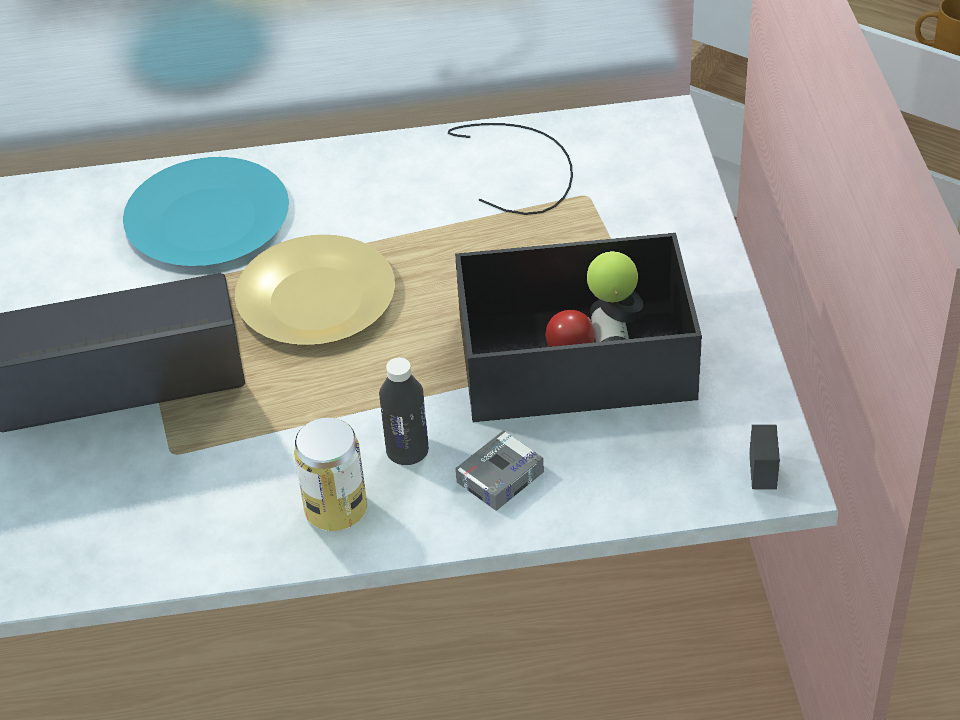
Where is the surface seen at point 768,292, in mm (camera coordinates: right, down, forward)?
(460, -108, 2953)

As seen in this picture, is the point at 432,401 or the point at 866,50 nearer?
the point at 866,50

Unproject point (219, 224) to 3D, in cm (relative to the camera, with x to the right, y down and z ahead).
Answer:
(-38.5, -20.0, 273.4)

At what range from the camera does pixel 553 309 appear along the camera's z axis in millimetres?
2574

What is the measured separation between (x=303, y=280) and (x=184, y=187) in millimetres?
287

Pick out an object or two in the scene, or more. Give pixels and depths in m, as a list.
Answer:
- laptop (118, 362): 2.335 m

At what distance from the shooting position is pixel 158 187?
9.130 feet

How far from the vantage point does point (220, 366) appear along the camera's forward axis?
2420mm

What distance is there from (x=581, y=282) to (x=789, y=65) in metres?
0.443

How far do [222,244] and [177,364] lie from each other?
365mm

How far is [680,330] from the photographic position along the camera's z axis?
98.58 inches

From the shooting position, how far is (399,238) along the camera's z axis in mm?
2699

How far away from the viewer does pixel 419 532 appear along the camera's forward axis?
7.581 feet

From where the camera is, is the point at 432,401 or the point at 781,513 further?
the point at 432,401

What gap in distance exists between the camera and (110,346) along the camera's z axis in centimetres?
228.7

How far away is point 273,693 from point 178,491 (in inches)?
35.37

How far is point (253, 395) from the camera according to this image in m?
2.490

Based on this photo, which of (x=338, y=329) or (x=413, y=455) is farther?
(x=338, y=329)
